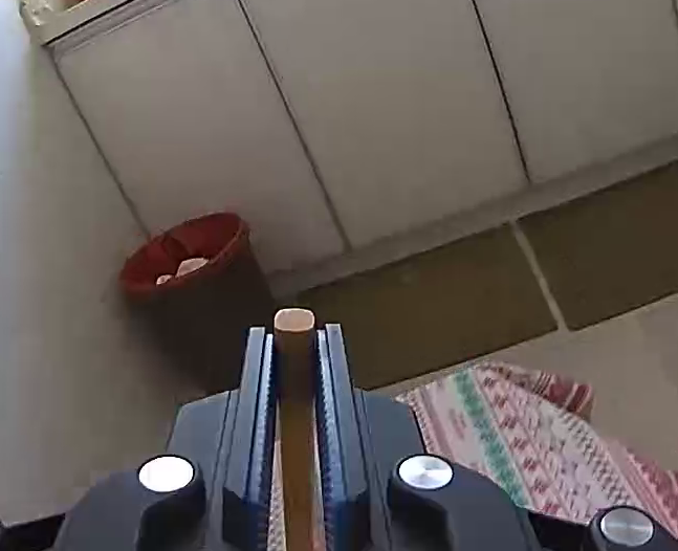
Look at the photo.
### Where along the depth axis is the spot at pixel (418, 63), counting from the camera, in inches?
45.7in

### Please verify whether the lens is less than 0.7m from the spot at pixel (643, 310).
No

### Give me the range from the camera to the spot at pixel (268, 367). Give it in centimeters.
11.1cm

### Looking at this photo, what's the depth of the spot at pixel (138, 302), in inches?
44.9in

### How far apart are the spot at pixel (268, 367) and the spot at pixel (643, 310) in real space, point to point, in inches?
41.3in

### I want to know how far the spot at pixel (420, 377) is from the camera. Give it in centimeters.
112.2cm

